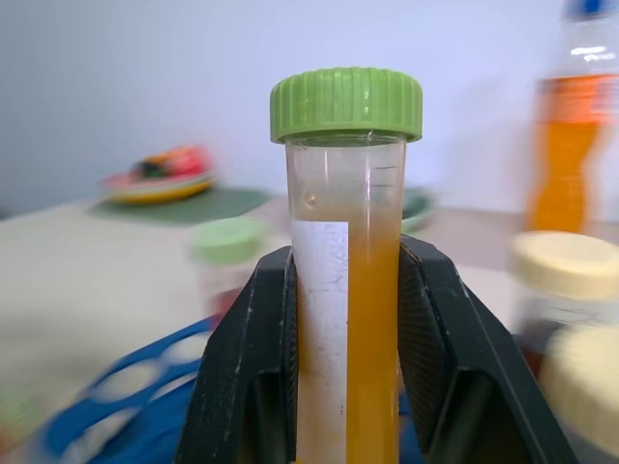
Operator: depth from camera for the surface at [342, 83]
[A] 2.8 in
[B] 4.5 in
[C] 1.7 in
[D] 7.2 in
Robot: [A]
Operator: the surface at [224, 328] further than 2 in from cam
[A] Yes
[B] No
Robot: [A]
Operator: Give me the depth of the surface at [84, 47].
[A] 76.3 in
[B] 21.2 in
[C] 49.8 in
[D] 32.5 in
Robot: [D]
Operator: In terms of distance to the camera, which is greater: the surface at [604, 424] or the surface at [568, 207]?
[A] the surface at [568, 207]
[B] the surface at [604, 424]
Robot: [A]
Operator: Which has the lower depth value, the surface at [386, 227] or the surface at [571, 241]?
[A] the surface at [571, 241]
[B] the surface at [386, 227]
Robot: [B]
